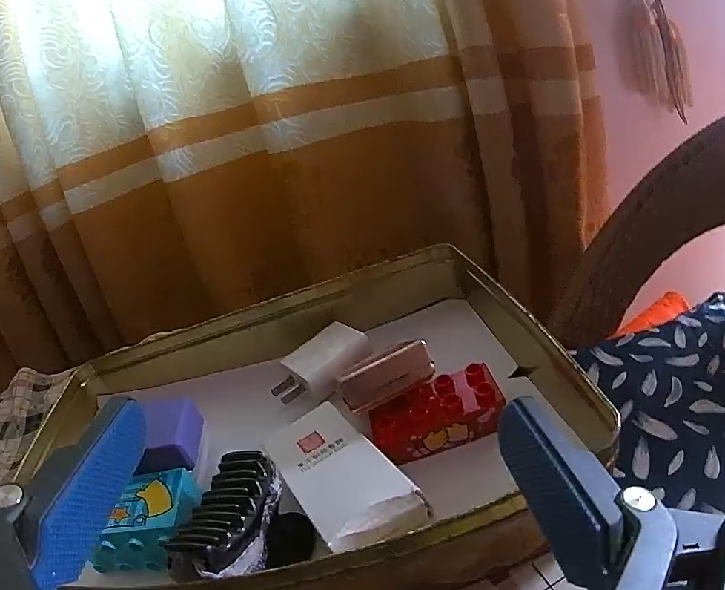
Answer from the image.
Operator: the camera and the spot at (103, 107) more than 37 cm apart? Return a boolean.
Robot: True
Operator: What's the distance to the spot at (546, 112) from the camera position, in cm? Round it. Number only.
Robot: 39
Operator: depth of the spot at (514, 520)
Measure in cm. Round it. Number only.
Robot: 13
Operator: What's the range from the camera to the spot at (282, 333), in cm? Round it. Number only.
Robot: 31
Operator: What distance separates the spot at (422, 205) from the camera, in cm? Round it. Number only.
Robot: 53
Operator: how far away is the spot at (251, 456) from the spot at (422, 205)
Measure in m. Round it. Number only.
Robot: 0.41
